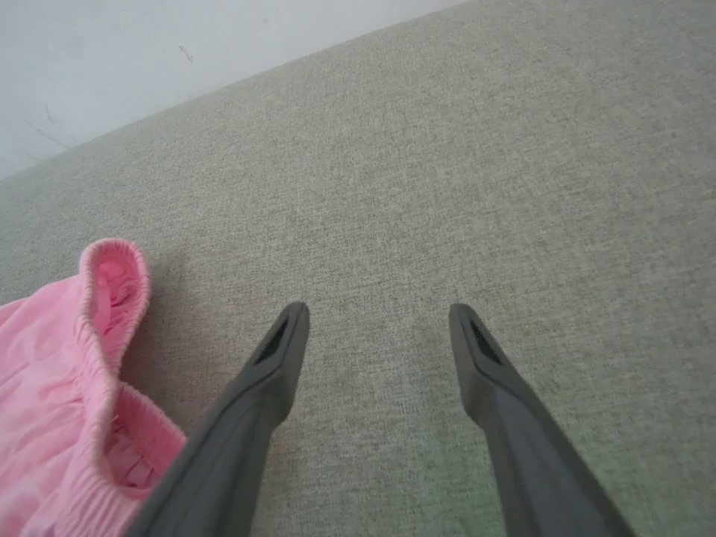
camera distance: pixel <344, 202> less than pixel <457, 73>? Answer: yes
I want to know how far pixel <344, 202> is from pixel <595, 421>. Answer in cm. Answer: roughly 14.3 centimetres
Figure out the depth difference between pixel <165, 148> and the closer pixel <563, 233>
Answer in cm. Answer: Looks like 14.7 centimetres.
Tell me the distance from the viewpoint to pixel <595, 421>. Answer in cm. Answer: Its depth is about 11.5 centimetres.
Which is closer to where the photo was taken from, pixel <362, 59> or pixel <260, 320>? Answer: Pixel <260, 320> is in front.
